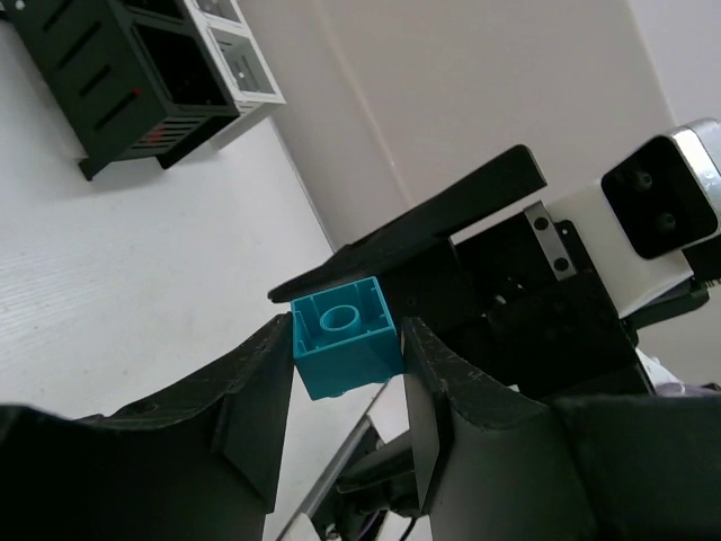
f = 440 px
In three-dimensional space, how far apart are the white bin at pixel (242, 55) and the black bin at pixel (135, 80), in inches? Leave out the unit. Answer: 8
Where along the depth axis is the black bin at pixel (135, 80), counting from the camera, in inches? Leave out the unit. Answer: 15
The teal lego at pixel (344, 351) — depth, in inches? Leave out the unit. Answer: 5
